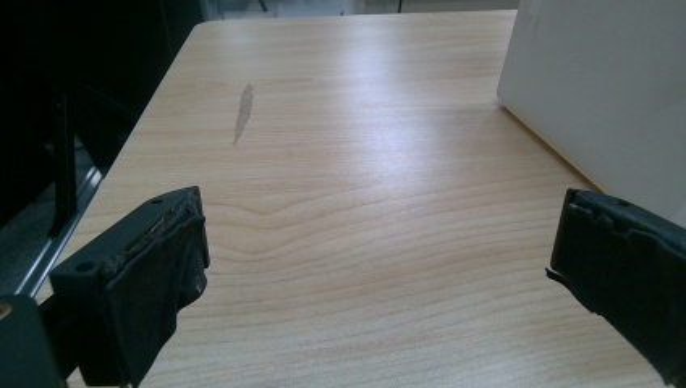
Operator: Please identify which of pixel (x=337, y=265) and pixel (x=76, y=94) is nearest the camera.
A) pixel (x=76, y=94)
B) pixel (x=337, y=265)
Robot: B)
Operator: what is distance of pixel (x=204, y=364) to the camera
A) 57.9 centimetres
B) 5.5 centimetres
C) 12.1 centimetres
D) 26.4 centimetres
Robot: C)
Operator: Given pixel (x=384, y=141) and pixel (x=660, y=214), return the one closer to the camera.
A) pixel (x=384, y=141)
B) pixel (x=660, y=214)
Robot: B)
